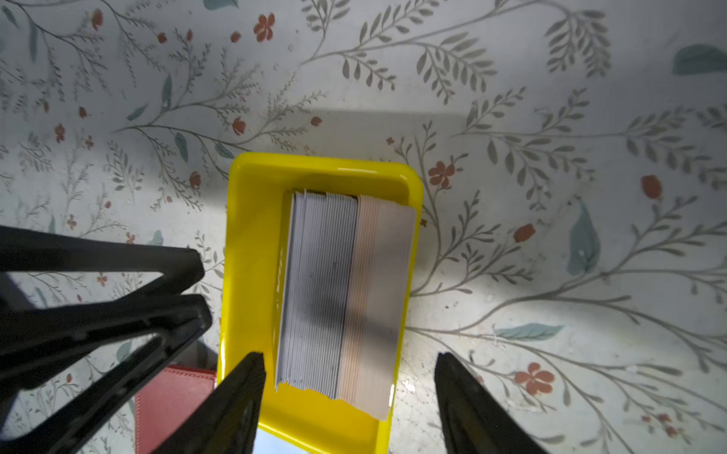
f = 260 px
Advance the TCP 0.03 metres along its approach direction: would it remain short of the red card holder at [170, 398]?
Yep.
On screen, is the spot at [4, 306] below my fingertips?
Nope.
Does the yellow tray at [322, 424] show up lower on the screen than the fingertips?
Yep.
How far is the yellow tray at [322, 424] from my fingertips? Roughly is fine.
Around 5 centimetres.
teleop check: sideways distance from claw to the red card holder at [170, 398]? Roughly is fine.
14 centimetres to the left.
